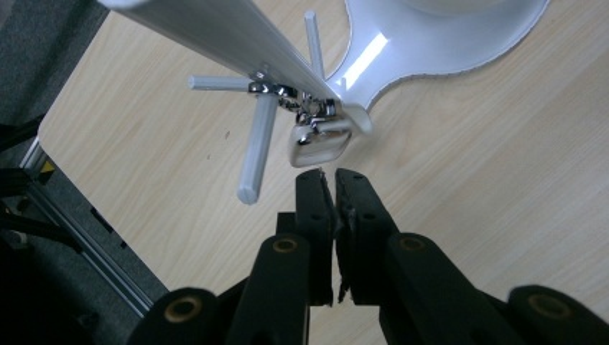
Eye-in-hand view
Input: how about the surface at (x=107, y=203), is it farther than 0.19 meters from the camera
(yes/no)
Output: yes
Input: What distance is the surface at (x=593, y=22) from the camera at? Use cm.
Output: 25.2 centimeters
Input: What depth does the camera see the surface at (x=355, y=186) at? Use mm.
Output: 100 millimeters
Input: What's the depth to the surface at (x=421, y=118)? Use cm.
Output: 28.8 centimeters
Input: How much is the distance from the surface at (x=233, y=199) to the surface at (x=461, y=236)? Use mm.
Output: 230 millimeters
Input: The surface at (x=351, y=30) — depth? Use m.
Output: 0.284 meters
